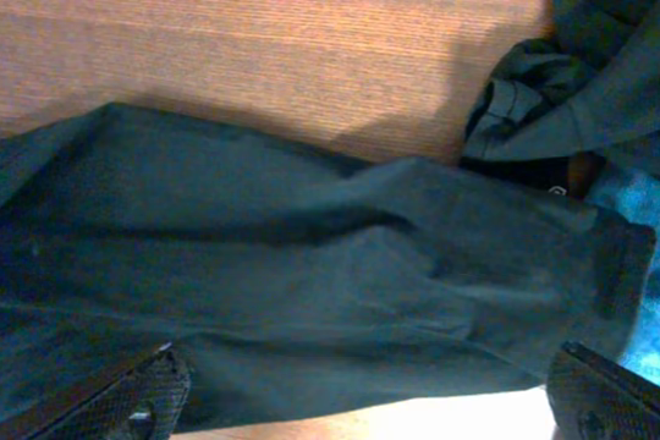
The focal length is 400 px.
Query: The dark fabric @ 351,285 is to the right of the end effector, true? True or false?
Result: false
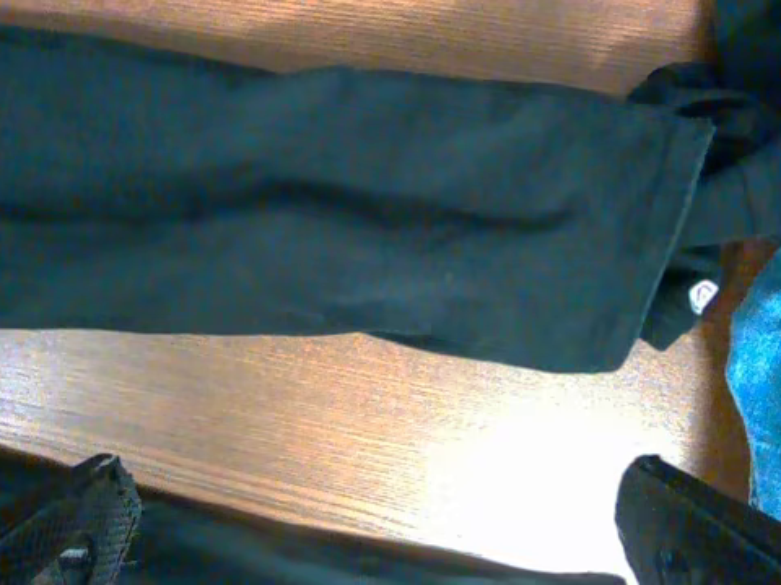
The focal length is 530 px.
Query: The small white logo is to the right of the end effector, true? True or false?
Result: true
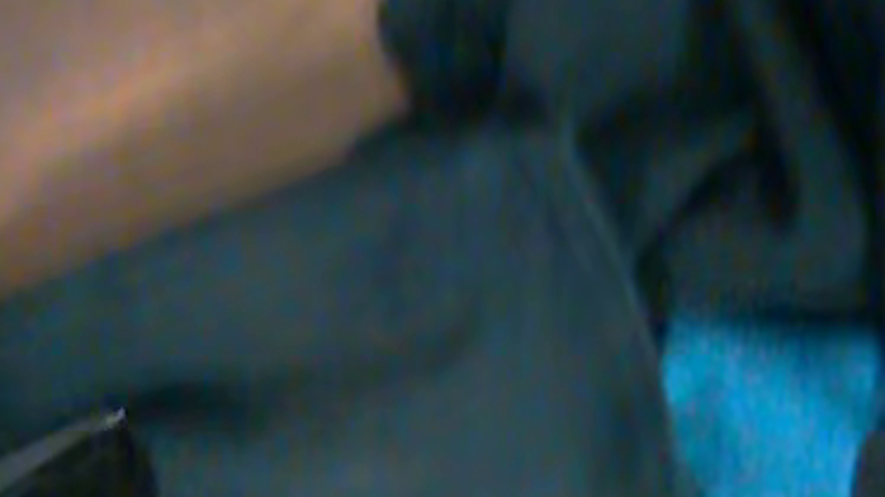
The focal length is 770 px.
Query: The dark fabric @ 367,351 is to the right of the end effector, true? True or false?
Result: false
